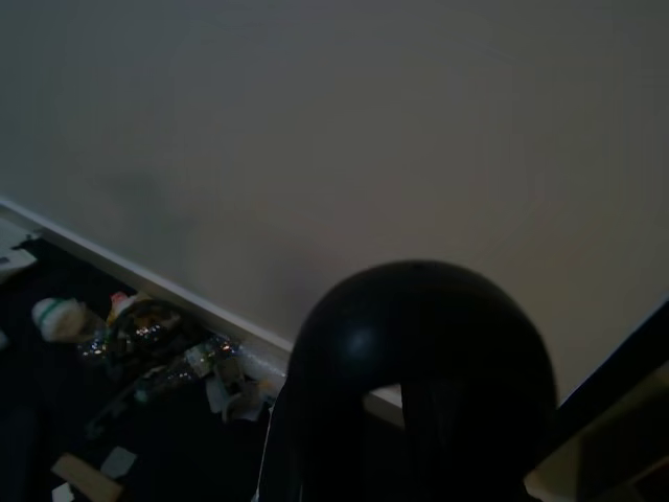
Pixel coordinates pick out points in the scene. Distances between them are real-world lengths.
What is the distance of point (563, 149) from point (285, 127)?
7.79 inches

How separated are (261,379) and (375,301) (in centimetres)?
53.1

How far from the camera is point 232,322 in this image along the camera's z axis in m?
0.605

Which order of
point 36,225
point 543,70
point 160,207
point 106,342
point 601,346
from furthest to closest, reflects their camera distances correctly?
point 36,225 > point 106,342 > point 160,207 > point 601,346 > point 543,70

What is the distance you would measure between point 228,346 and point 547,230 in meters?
0.467

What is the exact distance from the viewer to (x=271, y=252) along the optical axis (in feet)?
1.515

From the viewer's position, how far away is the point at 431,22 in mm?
234

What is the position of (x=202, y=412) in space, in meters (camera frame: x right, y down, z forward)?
(-0.175, 0.223, 0.573)

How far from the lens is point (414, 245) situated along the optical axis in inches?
13.90

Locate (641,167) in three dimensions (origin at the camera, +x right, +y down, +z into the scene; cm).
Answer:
(17.6, -4.6, 23.5)

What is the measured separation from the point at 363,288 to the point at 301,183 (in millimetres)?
286

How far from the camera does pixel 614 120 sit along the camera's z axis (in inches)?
8.89

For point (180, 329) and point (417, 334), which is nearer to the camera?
point (417, 334)

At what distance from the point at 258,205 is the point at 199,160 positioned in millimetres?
74

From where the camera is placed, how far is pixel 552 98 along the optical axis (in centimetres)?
23.2

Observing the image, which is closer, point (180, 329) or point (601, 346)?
point (601, 346)

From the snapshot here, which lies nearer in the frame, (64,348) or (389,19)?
(389,19)

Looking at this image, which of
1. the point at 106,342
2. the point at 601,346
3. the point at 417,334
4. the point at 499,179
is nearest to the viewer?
the point at 417,334

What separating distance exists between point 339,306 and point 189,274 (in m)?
0.549

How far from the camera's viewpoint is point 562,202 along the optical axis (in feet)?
0.881

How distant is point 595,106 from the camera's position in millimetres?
225

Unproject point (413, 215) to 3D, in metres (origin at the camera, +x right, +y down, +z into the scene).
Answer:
(0.065, -0.026, 0.332)

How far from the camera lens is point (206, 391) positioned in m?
0.591
